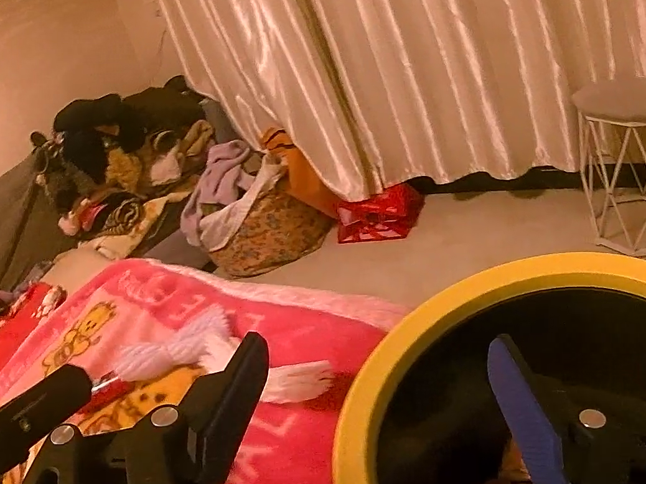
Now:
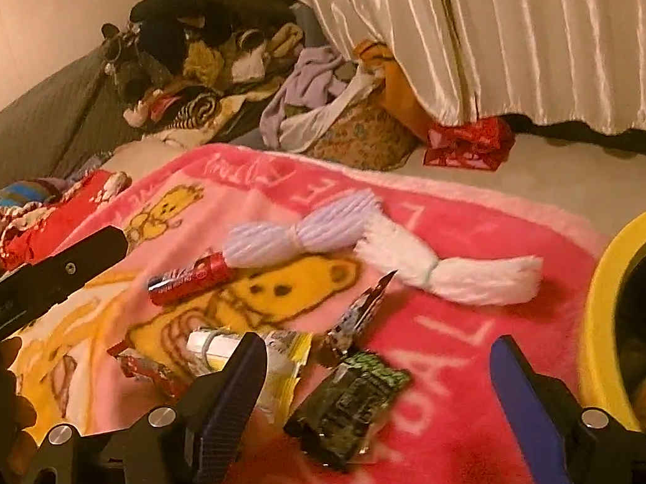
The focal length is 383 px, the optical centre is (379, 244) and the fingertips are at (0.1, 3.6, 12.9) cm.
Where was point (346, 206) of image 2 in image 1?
[202, 323]
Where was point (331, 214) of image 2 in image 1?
[191, 331]
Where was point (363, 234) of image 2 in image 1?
[205, 350]
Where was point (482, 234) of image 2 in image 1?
[300, 338]
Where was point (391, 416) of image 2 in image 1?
out of view
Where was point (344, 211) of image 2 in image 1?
[199, 328]
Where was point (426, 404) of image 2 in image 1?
[241, 483]
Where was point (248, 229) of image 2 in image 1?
[133, 350]
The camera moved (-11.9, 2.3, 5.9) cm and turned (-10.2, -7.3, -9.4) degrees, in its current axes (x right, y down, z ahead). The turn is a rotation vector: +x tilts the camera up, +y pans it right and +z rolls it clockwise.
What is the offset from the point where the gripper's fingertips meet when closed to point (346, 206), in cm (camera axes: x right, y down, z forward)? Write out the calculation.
In image 1: (202, 323)
Lens distortion: too large to triangulate
Depth ≈ 35.1 cm
Right of the camera = (x - centre x) · depth / focal length = (346 - 379) · 35.1 / 383 = -3.0 cm
Down from the camera = (y - centre y) · depth / focal length = (206 - 244) · 35.1 / 383 = -3.5 cm
Offset = (right, down, depth) - fingertips = (-3.0, -3.5, 35.1) - (0.1, 3.6, 12.9) = (-3.1, -7.1, 22.2) cm
Between the fingers? no
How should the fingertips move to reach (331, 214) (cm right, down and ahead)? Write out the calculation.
In image 1: (191, 331)
Lens distortion: too large to triangulate
Depth ≈ 34.8 cm
Right of the camera = (x - centre x) · depth / focal length = (331 - 379) · 34.8 / 383 = -4.4 cm
Down from the camera = (y - centre y) · depth / focal length = (214 - 244) · 34.8 / 383 = -2.7 cm
Offset = (right, down, depth) - fingertips = (-4.4, -2.7, 34.8) - (0.1, 3.6, 12.9) = (-4.5, -6.3, 21.9) cm
Between the fingers? no
